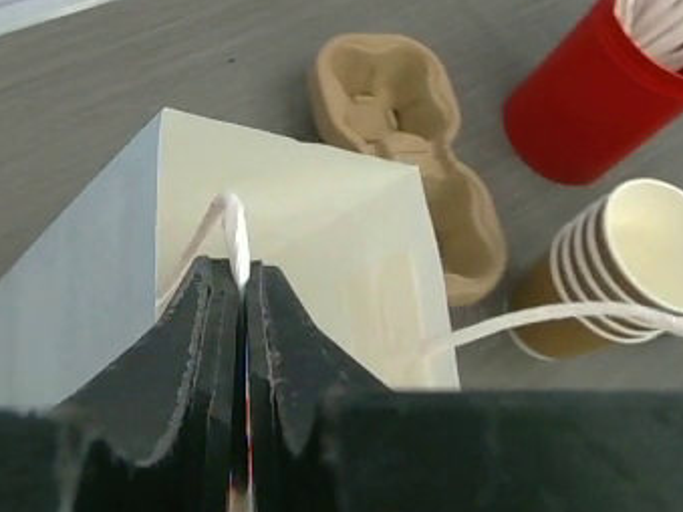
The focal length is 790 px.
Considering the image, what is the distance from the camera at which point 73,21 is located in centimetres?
59.2

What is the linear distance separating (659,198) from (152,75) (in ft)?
1.213

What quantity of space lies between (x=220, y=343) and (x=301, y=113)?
53.8cm

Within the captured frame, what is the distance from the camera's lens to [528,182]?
675mm

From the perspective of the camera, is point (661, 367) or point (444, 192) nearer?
point (444, 192)

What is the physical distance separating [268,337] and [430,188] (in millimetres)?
484

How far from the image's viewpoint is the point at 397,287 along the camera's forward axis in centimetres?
29.1

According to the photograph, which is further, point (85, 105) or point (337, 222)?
point (85, 105)

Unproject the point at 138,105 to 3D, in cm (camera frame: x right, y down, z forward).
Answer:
(-15.4, -11.4, 58.2)

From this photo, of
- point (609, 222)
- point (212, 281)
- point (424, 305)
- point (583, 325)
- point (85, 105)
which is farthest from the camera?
point (85, 105)

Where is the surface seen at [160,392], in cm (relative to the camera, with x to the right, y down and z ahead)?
(-2.0, 1.5, 8.5)

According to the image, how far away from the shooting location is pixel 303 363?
9.6 centimetres

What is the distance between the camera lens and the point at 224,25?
639 mm

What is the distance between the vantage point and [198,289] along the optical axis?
0.405 feet

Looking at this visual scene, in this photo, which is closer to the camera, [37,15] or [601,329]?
[601,329]

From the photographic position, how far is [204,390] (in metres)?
0.088

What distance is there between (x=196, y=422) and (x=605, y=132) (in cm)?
59.8

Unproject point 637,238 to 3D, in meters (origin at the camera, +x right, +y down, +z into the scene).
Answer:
(0.178, -0.011, 0.499)

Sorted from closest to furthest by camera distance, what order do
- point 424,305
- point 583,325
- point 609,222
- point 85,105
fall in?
point 424,305 < point 609,222 < point 583,325 < point 85,105

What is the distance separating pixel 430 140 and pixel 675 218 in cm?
17.0

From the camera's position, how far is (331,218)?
0.971ft

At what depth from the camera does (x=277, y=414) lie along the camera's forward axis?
80 millimetres

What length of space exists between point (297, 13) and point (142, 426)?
0.637 meters
